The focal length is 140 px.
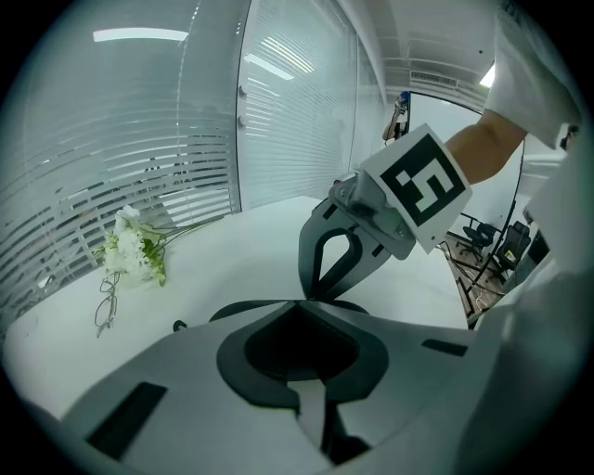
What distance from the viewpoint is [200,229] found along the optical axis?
0.322 metres

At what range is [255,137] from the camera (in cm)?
38.3

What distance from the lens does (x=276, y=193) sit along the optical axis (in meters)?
0.559

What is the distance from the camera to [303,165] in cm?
63.2

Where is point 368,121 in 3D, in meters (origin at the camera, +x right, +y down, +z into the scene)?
(0.777, -1.283, 1.198)

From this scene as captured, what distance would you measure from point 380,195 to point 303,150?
0.617 m

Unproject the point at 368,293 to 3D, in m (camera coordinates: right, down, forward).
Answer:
(0.112, 0.090, 0.198)

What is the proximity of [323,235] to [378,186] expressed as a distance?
0.067 metres

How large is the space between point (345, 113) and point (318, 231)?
112.4cm

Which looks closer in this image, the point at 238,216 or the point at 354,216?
the point at 354,216

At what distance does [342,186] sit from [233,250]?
23.5 cm

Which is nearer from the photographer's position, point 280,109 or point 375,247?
point 375,247

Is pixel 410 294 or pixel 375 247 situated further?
pixel 410 294

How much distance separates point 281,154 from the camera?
500 millimetres

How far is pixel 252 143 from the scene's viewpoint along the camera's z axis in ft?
1.261

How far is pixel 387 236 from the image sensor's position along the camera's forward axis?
11.9 cm

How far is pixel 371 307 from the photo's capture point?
0.176 meters

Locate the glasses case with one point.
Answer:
(233,310)
